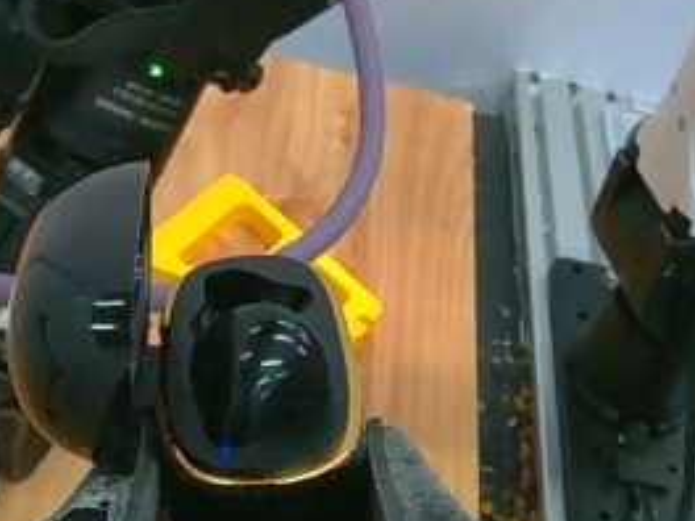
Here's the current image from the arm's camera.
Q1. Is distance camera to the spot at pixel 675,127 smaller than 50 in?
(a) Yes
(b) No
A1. a

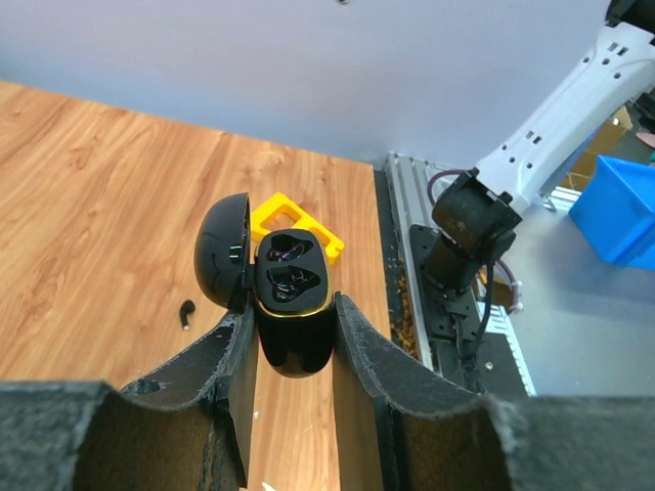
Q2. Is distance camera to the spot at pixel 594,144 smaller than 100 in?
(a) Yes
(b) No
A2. a

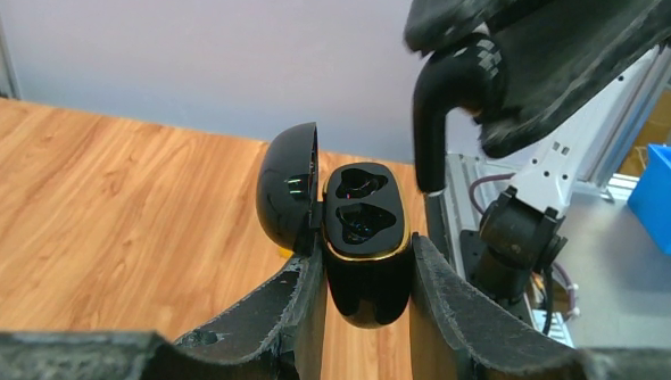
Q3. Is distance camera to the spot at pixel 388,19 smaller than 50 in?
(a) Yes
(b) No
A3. a

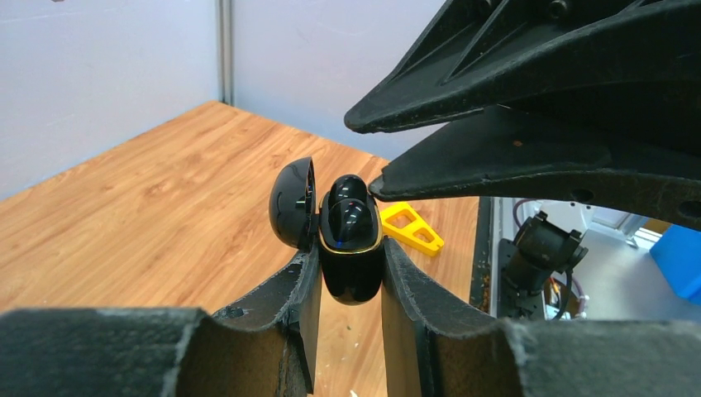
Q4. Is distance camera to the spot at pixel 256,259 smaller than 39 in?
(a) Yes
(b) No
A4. a

